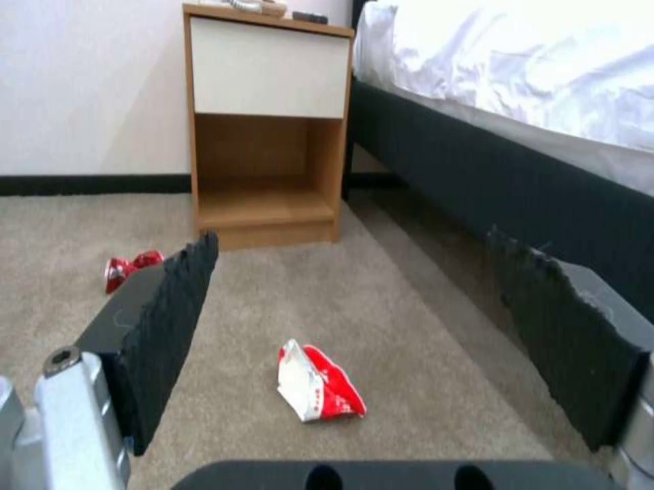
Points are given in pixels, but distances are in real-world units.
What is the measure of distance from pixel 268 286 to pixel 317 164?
0.390 meters

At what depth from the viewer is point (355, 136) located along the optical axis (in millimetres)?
1119

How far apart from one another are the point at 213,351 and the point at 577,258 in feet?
1.972

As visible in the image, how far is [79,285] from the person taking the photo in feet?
2.325

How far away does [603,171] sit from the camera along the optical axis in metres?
0.425

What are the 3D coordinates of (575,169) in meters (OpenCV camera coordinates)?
(0.340, -0.077, 0.456)

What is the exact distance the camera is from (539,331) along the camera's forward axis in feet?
0.322

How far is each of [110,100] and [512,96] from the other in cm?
105.0

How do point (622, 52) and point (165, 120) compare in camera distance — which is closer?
point (622, 52)

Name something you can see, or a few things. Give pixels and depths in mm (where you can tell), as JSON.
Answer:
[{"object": "can", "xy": [130, 267]}, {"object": "packet", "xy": [318, 382], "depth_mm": 517}]

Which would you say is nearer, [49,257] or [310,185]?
[49,257]

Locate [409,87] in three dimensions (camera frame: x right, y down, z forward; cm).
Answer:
(19.2, -28.5, 80.2)

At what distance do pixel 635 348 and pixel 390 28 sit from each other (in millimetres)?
943

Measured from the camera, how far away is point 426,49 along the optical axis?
725mm

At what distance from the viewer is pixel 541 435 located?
57.2 cm

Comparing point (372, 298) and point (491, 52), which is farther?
point (372, 298)

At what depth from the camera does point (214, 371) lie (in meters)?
0.586

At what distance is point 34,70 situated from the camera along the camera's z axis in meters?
0.886
